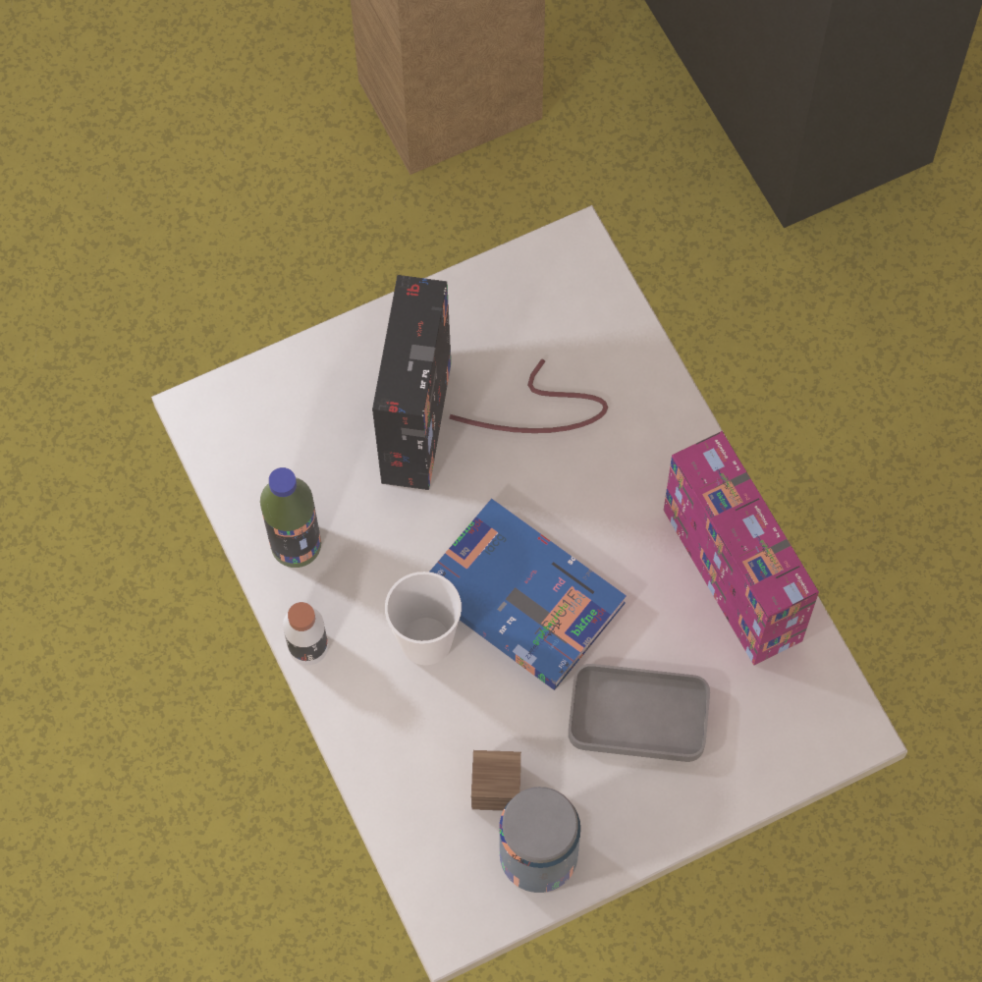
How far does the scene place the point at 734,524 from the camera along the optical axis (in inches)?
104.99

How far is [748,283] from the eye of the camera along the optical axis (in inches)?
157.53

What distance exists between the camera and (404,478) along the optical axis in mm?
2840

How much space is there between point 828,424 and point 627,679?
124.0 cm

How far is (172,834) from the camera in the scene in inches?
143.59

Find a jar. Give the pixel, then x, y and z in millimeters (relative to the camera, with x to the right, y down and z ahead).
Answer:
(539,840), at (51, 366, 2559)

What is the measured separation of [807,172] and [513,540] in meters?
1.309

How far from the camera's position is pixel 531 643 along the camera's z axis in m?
2.762

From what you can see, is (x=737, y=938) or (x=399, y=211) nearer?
(x=737, y=938)

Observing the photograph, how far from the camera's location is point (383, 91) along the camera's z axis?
399.4 centimetres

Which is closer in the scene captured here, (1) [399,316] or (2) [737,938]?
(1) [399,316]

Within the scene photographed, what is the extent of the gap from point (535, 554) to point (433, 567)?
118mm

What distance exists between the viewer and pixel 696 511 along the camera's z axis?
2708mm

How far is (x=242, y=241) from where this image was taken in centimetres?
403.8

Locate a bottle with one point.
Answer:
(290,518)

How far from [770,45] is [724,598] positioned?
1270 mm

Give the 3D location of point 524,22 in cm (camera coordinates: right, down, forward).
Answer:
(5.3, -73.6, 382.9)

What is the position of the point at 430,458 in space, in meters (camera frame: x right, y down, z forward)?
(-0.070, -0.038, 2.823)

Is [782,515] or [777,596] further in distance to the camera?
[782,515]
